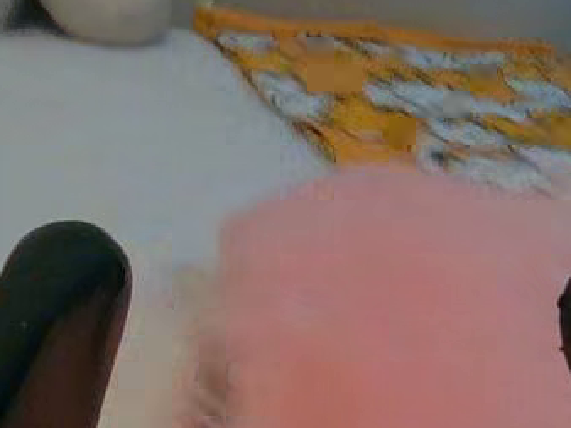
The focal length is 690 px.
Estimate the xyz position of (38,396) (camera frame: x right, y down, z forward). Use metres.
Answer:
(-0.025, 0.018, 0.069)

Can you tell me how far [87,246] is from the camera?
0.096 m

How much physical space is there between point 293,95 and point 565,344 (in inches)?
31.21

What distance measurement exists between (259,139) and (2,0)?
1.469 feet

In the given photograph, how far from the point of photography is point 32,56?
35.09 inches

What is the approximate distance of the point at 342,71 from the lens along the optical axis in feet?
3.287

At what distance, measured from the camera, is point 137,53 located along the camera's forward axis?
97.1 cm

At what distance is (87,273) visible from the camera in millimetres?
88

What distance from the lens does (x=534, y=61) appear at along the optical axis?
1262 millimetres

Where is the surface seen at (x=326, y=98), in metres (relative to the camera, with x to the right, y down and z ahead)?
(0.053, -0.146, 0.889)

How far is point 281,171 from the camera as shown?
2.247 ft

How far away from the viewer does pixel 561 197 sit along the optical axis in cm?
35.1

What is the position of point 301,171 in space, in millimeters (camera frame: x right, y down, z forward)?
(16, -41, 691)

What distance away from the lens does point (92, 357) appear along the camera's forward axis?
87mm

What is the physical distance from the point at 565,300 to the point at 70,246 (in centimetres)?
7.5
